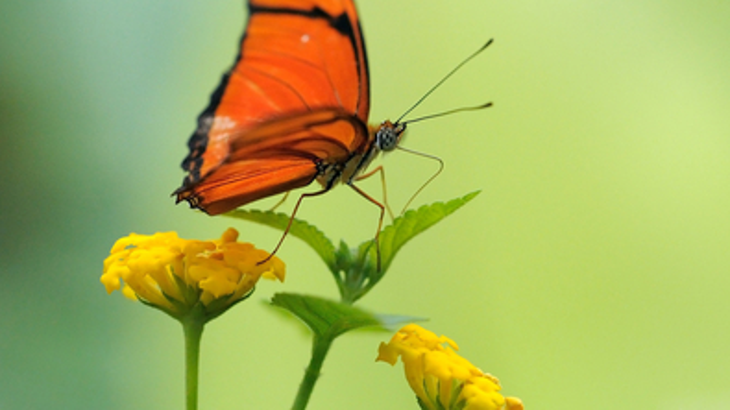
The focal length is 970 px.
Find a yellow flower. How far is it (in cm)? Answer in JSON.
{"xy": [187, 272], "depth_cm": 15.8}
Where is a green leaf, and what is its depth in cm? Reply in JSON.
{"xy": [335, 314], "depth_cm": 14.8}
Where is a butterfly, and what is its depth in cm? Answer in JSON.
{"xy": [289, 93], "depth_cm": 17.5}
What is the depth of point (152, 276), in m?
0.16
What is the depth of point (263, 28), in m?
0.17
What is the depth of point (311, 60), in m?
0.18
